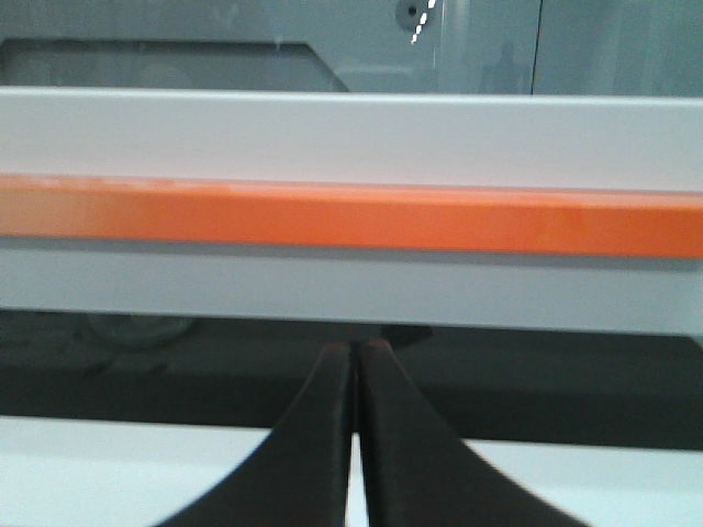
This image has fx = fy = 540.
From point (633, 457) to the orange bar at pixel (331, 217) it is 18.6 cm.
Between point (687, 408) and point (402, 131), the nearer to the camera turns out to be point (402, 131).
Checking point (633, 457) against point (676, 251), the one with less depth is point (676, 251).
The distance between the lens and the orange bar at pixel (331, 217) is 21.8 cm.
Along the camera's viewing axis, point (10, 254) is 23.9 cm out.
